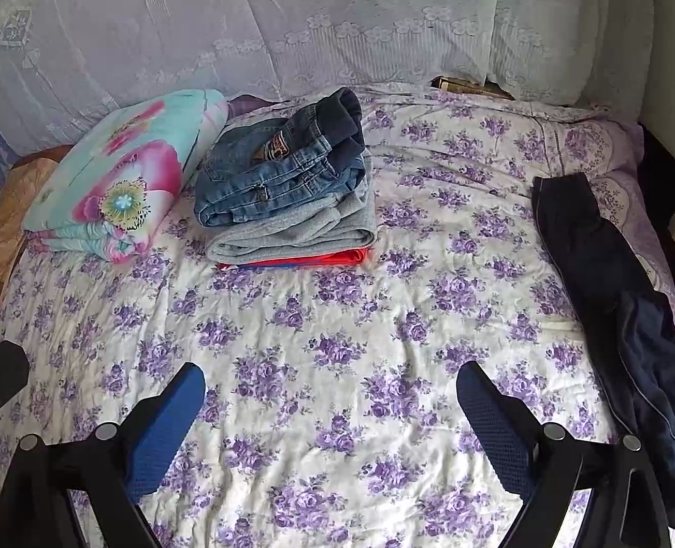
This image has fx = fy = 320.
### Checking: how far is the point at (191, 165) from my camera right now (cm)? Roughly is fine.
58 cm.

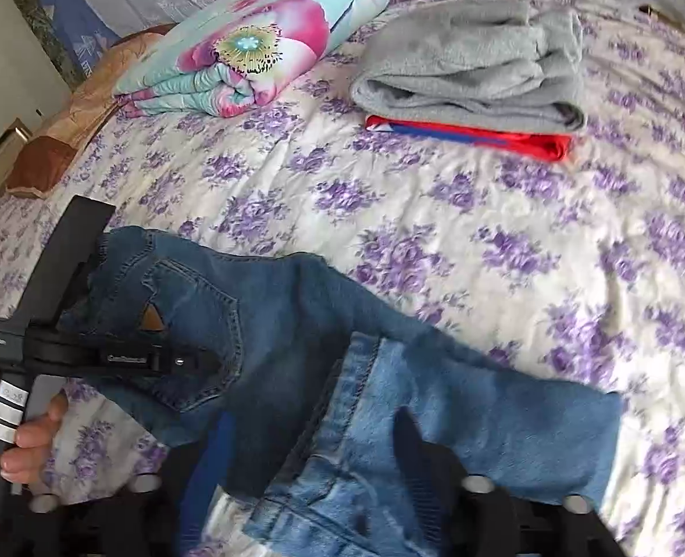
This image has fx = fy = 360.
### Checking: how far is the point at (78, 156) from my camera right now (cm)? Roughly is fine.
58 cm.

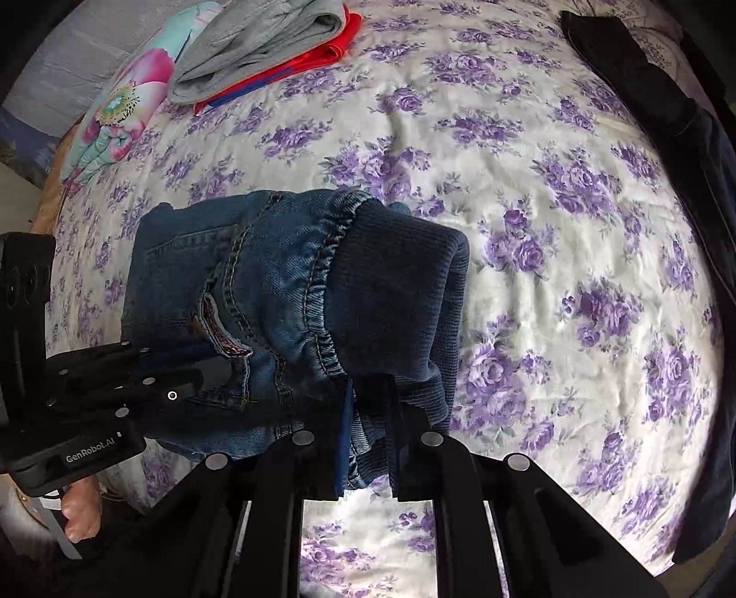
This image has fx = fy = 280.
### Checking: how far is the point at (388, 183) from my camera right now (cm)? Roughly is fine.
18 cm.

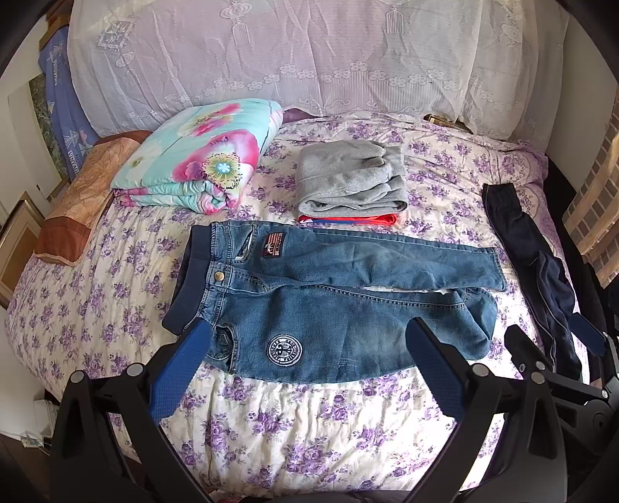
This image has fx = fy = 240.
### Checking: how far is the point at (286, 122) from my camera right now (cm)? Roughly is fine.
75 cm.

